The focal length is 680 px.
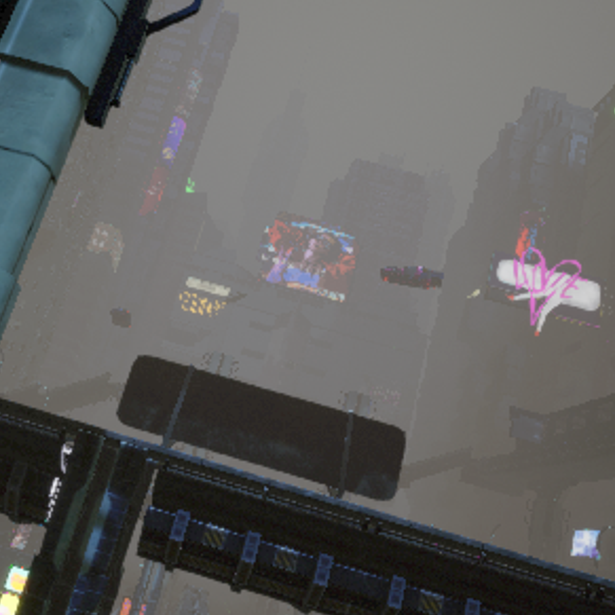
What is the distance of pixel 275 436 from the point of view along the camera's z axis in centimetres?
1839

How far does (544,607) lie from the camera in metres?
12.6

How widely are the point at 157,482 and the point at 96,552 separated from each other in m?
1.64

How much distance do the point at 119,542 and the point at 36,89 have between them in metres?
9.63

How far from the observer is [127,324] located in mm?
63106

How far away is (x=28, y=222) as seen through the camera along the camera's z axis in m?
5.99

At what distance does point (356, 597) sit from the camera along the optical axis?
12429 mm

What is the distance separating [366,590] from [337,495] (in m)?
4.77

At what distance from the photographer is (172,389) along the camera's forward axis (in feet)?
60.1

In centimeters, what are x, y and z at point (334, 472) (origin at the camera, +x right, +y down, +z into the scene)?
(59, 442, 1835)

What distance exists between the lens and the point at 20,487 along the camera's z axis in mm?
11705

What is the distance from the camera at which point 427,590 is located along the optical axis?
1247cm

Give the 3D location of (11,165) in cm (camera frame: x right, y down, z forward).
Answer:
(-275, -131, 592)

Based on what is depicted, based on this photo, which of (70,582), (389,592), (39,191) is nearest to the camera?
(39,191)

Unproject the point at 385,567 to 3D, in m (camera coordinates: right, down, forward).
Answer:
(1.32, 4.76, 12.65)

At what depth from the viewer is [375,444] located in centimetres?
1876

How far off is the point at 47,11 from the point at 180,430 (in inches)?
521

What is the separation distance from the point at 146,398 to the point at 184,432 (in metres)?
1.41

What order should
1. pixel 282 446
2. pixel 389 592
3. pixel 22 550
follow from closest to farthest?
pixel 389 592 → pixel 282 446 → pixel 22 550

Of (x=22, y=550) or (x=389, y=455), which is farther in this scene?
(x=22, y=550)

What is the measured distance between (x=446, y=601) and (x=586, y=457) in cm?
4383

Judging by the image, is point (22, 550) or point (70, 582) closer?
point (70, 582)

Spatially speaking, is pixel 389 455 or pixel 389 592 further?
pixel 389 455
